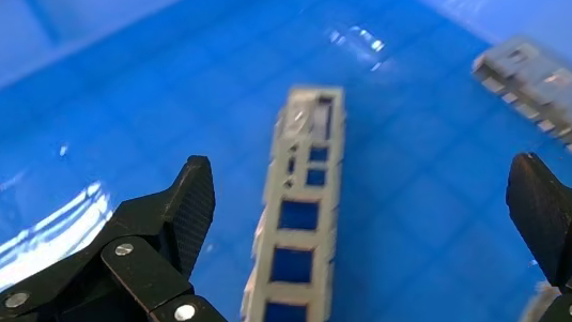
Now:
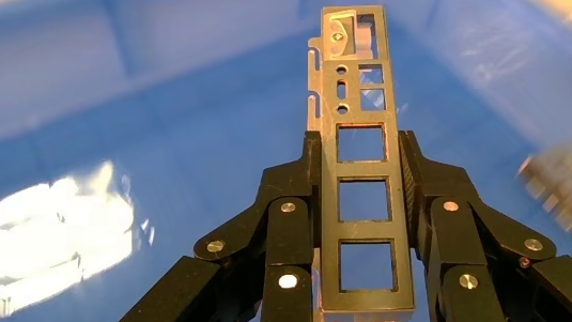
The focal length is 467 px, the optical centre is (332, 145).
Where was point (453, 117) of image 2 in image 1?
[400, 31]
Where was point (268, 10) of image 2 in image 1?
out of view
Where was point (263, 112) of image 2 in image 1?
[200, 58]
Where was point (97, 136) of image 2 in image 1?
[29, 108]
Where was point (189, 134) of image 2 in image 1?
[125, 91]
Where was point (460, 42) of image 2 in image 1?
out of view
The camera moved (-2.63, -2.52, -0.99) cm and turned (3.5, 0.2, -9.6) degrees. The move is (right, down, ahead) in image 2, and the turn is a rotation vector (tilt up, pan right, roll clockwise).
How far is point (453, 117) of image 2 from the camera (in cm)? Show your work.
Match in image 1: (400, 31)
Lens distortion: small
With the camera's turn undone = (400, 31) rotated by (-3.5, -0.2, 9.6) degrees = (413, 73)
Disparity in y = 73 − 117 = -44 px
Pixels from centre = 73 − 145 = -72 px
Depth = (focal length × move down − pixels from centre × move ahead) ÷ disparity = (467 × (-2.52) − (-72) × (-0.99)) ÷ (-44) = (-1176.84 − 71.28) ÷ (-44) = -1248.12 ÷ (-44) = 28.4 cm
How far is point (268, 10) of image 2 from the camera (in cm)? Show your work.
Match in image 1: out of view, so can't triangulate
Estimated depth ≈ 28.9 cm
